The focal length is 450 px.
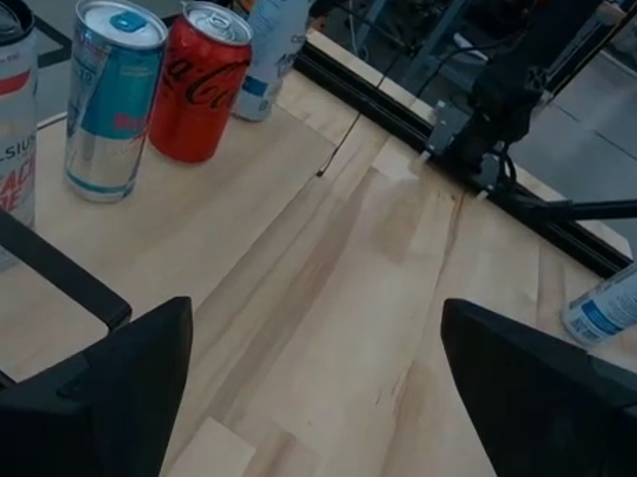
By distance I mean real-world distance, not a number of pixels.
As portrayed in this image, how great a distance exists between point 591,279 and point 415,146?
0.339 m

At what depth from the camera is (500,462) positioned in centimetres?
8.7

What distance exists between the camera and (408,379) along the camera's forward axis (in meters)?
0.425

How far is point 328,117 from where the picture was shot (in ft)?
2.213

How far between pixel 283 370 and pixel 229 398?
54 mm

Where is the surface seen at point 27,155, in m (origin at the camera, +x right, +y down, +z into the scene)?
(-0.151, -0.043, 0.222)

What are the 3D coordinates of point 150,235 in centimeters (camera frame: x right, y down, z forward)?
(-12.9, -0.3, 33.7)

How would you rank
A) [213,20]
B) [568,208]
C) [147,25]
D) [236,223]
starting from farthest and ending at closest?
[568,208], [236,223], [213,20], [147,25]

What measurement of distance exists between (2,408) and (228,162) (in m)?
0.405

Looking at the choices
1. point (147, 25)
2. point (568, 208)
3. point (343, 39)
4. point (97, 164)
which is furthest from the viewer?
point (343, 39)

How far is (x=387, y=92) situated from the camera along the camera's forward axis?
31.98 inches

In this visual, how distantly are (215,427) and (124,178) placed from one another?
19.4cm

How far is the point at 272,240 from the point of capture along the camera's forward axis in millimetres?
459

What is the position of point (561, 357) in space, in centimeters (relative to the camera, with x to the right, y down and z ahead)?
(4.0, 2.0, 7.7)

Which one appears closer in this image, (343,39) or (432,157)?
(432,157)

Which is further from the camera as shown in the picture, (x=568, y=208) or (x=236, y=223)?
(x=568, y=208)

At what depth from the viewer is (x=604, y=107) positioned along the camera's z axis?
4757 mm

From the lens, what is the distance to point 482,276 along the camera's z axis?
586 millimetres

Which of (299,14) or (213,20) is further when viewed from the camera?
(299,14)

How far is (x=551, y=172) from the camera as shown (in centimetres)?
305.3

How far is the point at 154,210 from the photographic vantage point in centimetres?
35.4

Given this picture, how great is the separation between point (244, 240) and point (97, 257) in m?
0.119

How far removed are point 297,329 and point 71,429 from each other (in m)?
0.355
